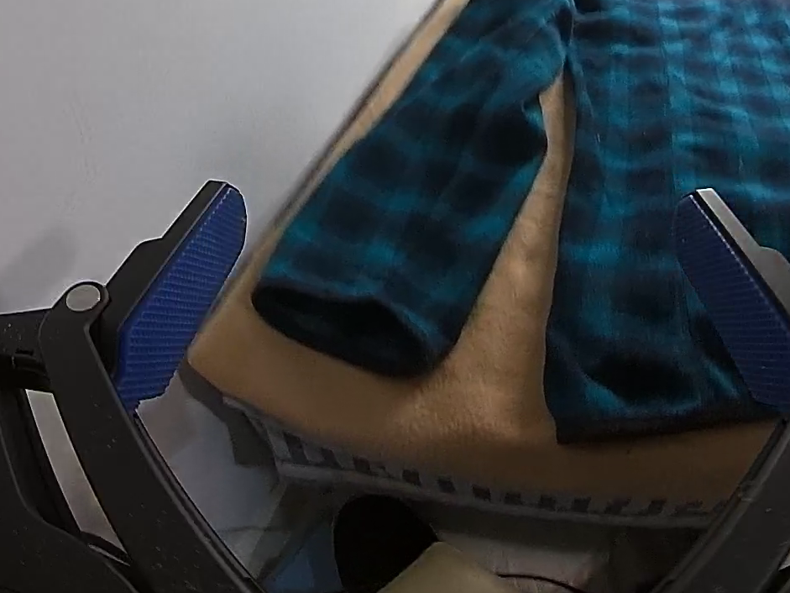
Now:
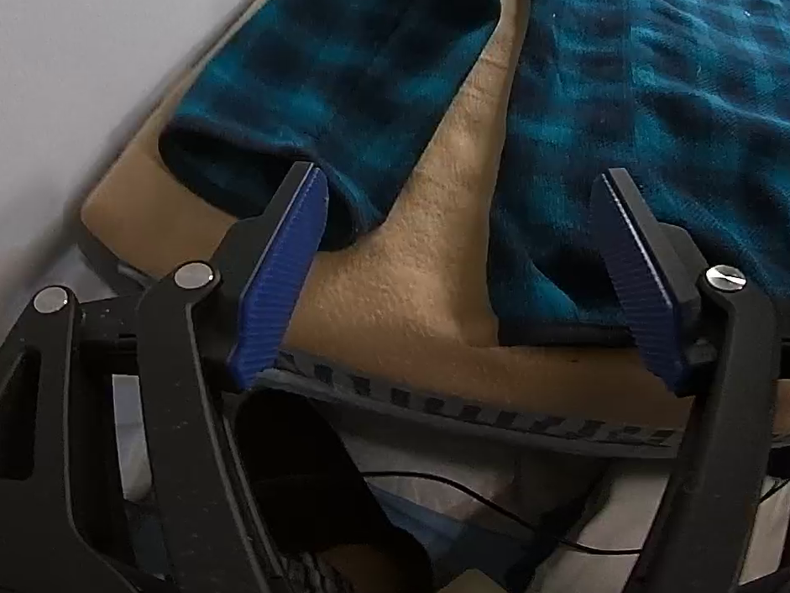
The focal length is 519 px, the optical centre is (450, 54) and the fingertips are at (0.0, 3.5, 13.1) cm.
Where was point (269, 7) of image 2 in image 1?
[339, 168]
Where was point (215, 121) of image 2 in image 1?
[298, 278]
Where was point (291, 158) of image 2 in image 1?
[367, 305]
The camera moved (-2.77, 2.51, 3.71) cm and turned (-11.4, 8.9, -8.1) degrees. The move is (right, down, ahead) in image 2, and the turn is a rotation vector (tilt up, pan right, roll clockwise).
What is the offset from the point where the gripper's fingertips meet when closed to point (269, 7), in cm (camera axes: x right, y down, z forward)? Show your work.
Same point in image 1: (339, 168)
Lens distortion: too large to triangulate
Depth by eye ≈ 31.4 cm
Right of the camera ≈ -11.4 cm
Down from the camera ≈ -2.9 cm
Offset = (right, down, depth) - fingertips = (-11.4, -2.9, 31.4) - (0.0, 3.5, 13.1) = (-11.4, -6.4, 18.3) cm
If I closed now, would that point be between the fingertips? no
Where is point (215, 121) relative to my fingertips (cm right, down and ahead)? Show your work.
Same point in image 1: (298, 278)
Lens distortion: too large to triangulate
Depth by eye ≈ 23.1 cm
Right of the camera ≈ -11.4 cm
Down from the camera ≈ 3.3 cm
Offset = (right, down, depth) - fingertips = (-11.4, 3.3, 23.1) - (0.0, 3.5, 13.1) = (-11.4, -0.2, 10.0) cm
If I closed now, would that point be between the fingertips? no
